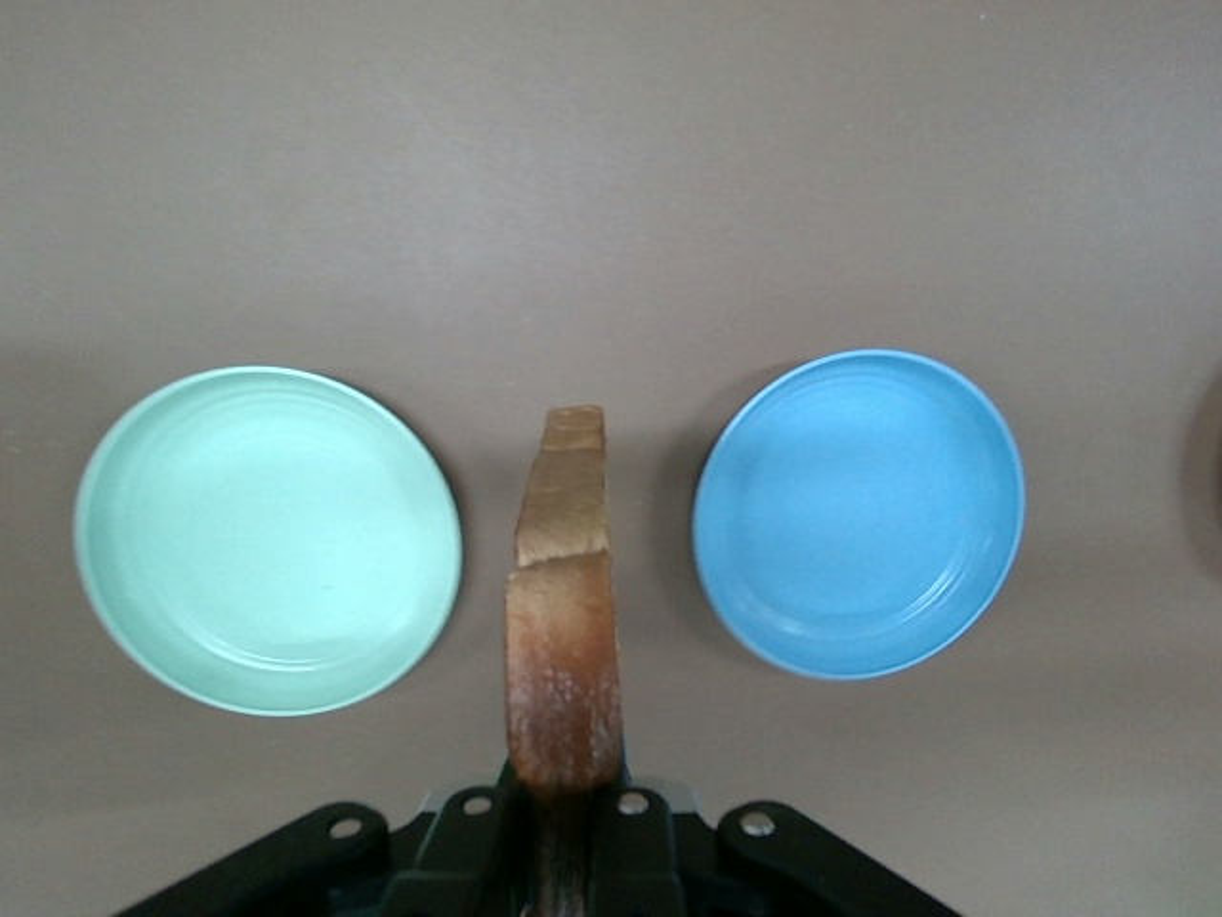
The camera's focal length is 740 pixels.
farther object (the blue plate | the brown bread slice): The blue plate
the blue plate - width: 7.9 inches
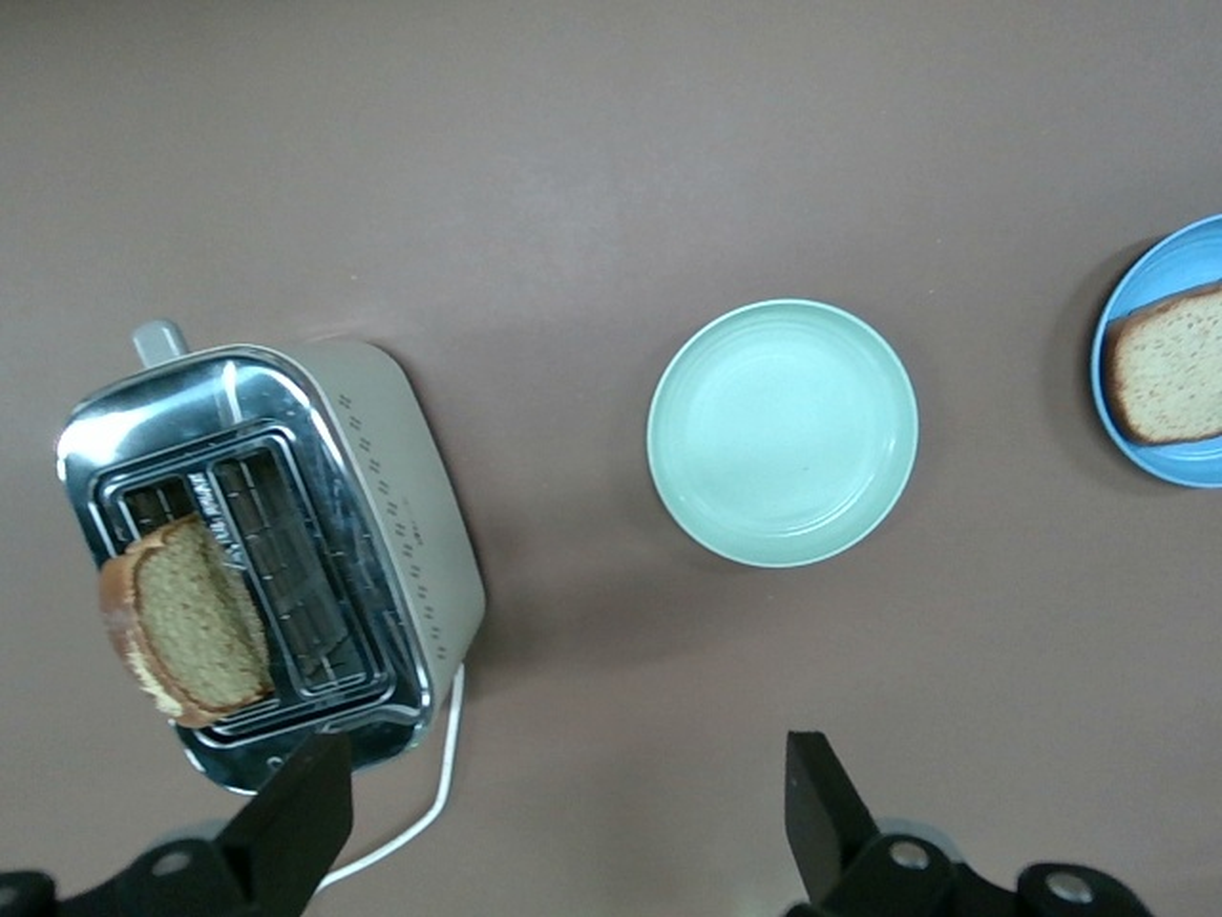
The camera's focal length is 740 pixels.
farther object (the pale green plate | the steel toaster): The pale green plate
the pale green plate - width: 7.9 inches
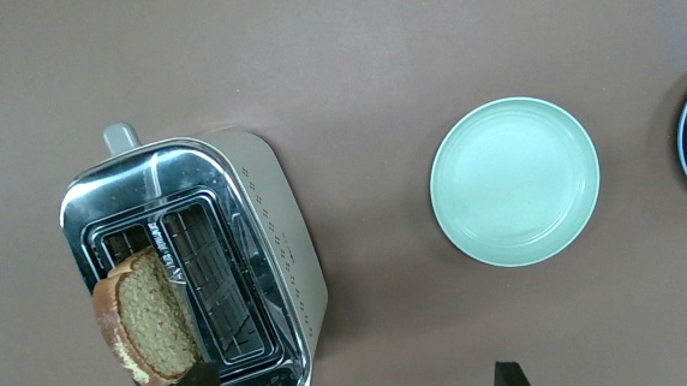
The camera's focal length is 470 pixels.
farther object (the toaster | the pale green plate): The pale green plate
